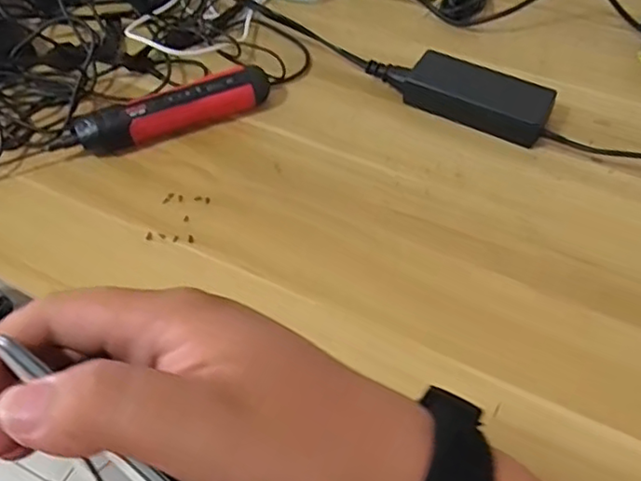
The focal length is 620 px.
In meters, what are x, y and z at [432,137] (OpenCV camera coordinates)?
(0.100, -0.092, 0.551)

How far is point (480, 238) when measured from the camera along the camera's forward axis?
0.496 meters

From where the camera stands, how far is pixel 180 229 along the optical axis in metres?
0.509

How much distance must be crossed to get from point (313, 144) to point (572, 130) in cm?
22.9

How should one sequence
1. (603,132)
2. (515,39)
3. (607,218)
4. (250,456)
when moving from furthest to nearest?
(515,39), (603,132), (607,218), (250,456)

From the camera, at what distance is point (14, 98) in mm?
608

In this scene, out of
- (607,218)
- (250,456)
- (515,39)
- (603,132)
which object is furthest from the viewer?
(515,39)

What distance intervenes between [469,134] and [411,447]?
40.8 centimetres

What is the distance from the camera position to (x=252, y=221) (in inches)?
20.30

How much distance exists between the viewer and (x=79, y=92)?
1.945 feet

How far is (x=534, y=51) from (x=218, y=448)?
56.3 centimetres

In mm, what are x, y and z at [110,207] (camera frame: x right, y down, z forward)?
(-177, -28, 521)

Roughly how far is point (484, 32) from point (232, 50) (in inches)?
10.06

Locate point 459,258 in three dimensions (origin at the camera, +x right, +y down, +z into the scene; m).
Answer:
(0.110, 0.014, 0.490)

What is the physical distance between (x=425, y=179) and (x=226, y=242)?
6.90 inches

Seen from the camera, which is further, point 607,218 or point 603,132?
point 603,132

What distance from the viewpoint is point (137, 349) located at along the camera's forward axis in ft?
0.646

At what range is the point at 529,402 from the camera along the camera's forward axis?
16.30 inches

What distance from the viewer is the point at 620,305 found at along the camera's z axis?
0.454 metres

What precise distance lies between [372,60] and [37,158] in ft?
1.050

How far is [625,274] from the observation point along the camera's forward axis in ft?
1.528

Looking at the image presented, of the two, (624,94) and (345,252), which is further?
(624,94)

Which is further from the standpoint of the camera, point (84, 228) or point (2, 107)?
point (2, 107)
